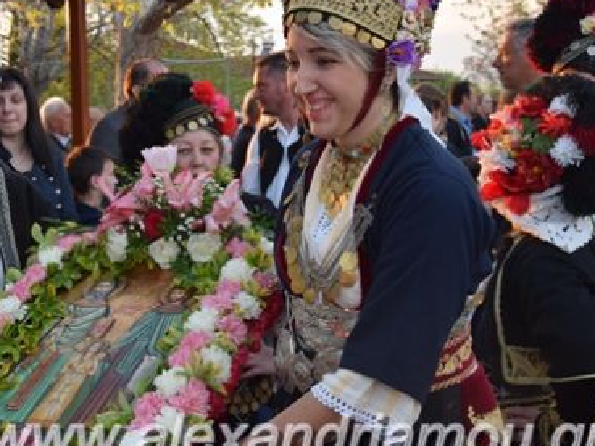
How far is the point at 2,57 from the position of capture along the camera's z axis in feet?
11.0

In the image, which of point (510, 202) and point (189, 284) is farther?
point (510, 202)

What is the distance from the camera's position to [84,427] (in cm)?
267

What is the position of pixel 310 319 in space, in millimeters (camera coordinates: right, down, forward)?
(33, 245, 2692)

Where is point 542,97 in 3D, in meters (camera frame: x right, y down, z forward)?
(0.88, -0.45, 3.76)

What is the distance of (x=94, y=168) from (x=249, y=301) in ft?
12.8

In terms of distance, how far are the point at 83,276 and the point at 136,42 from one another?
34.8 feet

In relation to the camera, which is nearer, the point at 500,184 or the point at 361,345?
the point at 361,345

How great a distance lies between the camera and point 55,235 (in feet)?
10.9

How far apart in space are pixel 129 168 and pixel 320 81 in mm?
2122

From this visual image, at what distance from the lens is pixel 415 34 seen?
2569 millimetres

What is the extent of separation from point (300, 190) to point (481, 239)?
58 centimetres

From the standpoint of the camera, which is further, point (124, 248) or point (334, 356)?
point (124, 248)

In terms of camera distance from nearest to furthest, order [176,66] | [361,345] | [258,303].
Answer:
[361,345] → [258,303] → [176,66]

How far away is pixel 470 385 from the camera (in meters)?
2.77

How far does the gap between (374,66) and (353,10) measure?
0.16 meters

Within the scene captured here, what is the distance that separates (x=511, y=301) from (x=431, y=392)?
45.1 inches

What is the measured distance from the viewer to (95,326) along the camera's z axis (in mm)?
3068

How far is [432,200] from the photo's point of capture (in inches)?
94.0

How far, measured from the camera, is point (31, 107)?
19.6ft

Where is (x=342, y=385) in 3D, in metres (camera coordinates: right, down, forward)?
(0.10, 0.37, 2.39)

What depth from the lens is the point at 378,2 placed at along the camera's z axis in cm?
249

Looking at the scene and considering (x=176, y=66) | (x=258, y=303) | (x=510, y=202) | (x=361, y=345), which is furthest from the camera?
(x=176, y=66)
